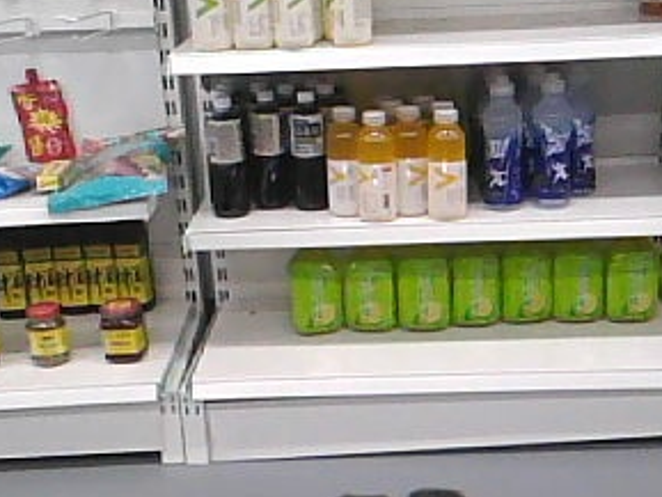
Can you measure point 374,342 to point 303,122, in m? Just about 0.41 meters.
What depth would a depth sensor at the camera report for point 280,24, in m? 1.74 meters or so.
Check whether the distance from the camera to point 555,301 is below 3.7 meters. yes
Give me the depth of point 314,8. I need it in m. Around 1.74 meters.
i need the depth for point 424,486
I need it in m. Roughly 1.82 meters.
Would point 303,122 be farther from the viewpoint than point 156,33? no
Could you estimate how far point 374,342 is from the camera, in m? Around 2.01 meters.
Estimate the true distance between point 156,33 and point 424,486. I need it in m. 1.02 meters or so.
